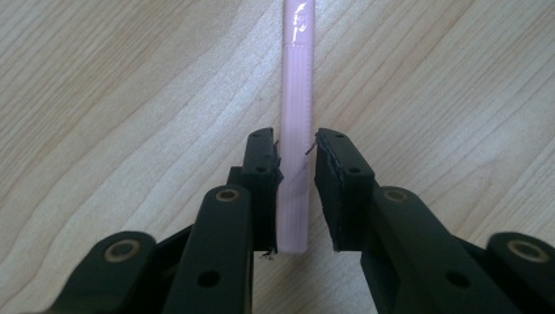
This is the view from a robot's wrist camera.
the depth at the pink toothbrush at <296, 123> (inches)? 4.6
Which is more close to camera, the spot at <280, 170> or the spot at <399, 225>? spot at <399, 225>
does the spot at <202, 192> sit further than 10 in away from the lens No
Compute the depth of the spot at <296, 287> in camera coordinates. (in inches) 4.9
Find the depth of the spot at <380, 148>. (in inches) 4.9
